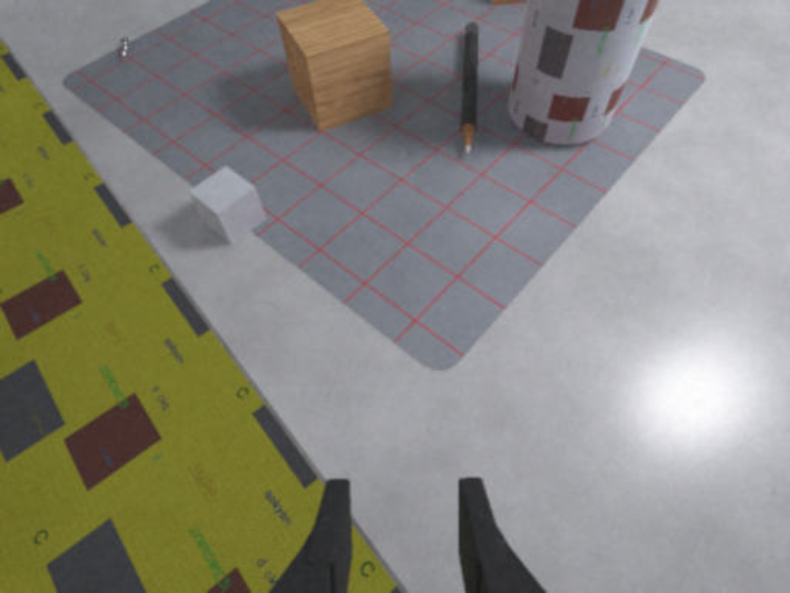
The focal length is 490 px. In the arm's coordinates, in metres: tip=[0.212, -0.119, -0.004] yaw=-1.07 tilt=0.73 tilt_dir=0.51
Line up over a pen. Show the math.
Pen: pixel (469, 85)
Going straight down, the gripper lands at: (407, 552)
Offset right in the image ~ 0.048 m
Offset up in the image ~ 0.279 m
Image right, in the arm's axes = (cos(yaw), sin(yaw)) = (cos(-1.07), sin(-1.07)) = (0.480, -0.877)
Image up, in the arm's axes = (-sin(yaw), cos(yaw)) = (0.877, 0.480)
Move = offset right * image right + offset up * image up = 0.048 * (0.480, -0.877) + 0.279 * (0.877, 0.480) = (0.268, 0.092) m
Target = tip + move = (0.212, -0.119) + (0.268, 0.092) = (0.480, -0.027) m
Length of the move = sqrt(0.268**2 + 0.092**2) = 0.283 m
Lined up before the move (within 0.02 m)? 0.283 >= 0.02, so no
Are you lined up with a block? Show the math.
Block: pixel (229, 204)
Going straight down, the gripper lands at: (407, 552)
Offset right in the image ~ -0.091 m
Offset up in the image ~ 0.163 m
Image right, in the arm's axes = (cos(yaw), sin(yaw)) = (cos(-1.07), sin(-1.07)) = (0.480, -0.877)
Image up, in the arm's axes = (-sin(yaw), cos(yaw)) = (0.877, 0.480)
Move = offset right * image right + offset up * image up = -0.091 * (0.480, -0.877) + 0.163 * (0.877, 0.480) = (0.099, 0.158) m
Target = tip + move = (0.212, -0.119) + (0.099, 0.158) = (0.311, 0.039) m
Length of the move = sqrt(0.099**2 + 0.158**2) = 0.186 m
Lined up (within 0.02 m)? 0.186 >= 0.02, so no
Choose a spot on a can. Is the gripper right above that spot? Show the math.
Can: pixel (574, 65)
Going straight down, the gripper lands at: (407, 552)
Offset right in the image ~ 0.096 m
Offset up in the image ~ 0.227 m
Image right, in the arm's axes = (cos(yaw), sin(yaw)) = (cos(-1.07), sin(-1.07)) = (0.480, -0.877)
Image up, in the arm's axes = (-sin(yaw), cos(yaw)) = (0.877, 0.480)
Move = offset right * image right + offset up * image up = 0.096 * (0.480, -0.877) + 0.227 * (0.877, 0.480) = (0.245, 0.025) m
Target = tip + move = (0.212, -0.119) + (0.245, 0.025) = (0.457, -0.094) m
Length of the move = sqrt(0.245**2 + 0.025**2) = 0.246 m
Lined up (within 0.02 m)? 0.246 >= 0.02, so no
